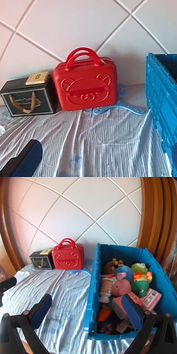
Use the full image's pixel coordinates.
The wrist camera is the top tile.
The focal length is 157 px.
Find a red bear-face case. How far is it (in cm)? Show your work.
Pixel: (85, 87)
Edge pixels: (54, 82), (117, 73)
Size in pixels = √((117 − 54)² + (82 − 73)²) = 64 px
True size ≈ 28.4 cm
Depth = focal length × true size ÷ size in pixels = 157 × 28.4 ÷ 64 = 69.7 cm
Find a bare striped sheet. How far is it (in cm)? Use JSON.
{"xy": [80, 141], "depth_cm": 64.3}
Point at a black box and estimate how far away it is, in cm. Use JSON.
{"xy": [29, 99], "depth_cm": 70.5}
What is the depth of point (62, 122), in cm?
72.9
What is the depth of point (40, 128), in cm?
70.1
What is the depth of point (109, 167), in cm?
54.1
